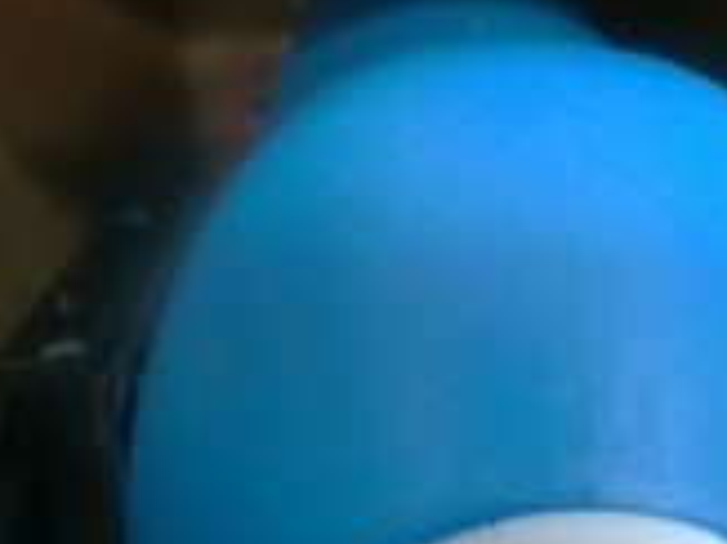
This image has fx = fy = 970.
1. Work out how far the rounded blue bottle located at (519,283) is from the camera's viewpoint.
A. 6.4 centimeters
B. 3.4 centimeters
A. 6.4 centimeters
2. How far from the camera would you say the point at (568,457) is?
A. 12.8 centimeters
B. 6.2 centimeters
B. 6.2 centimeters
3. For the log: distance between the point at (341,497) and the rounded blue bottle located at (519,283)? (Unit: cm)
1.8 centimeters
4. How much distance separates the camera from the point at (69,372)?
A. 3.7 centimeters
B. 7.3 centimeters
B. 7.3 centimeters
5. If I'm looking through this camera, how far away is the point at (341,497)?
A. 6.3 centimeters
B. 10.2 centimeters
A. 6.3 centimeters
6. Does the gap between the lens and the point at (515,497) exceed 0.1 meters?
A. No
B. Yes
A. No
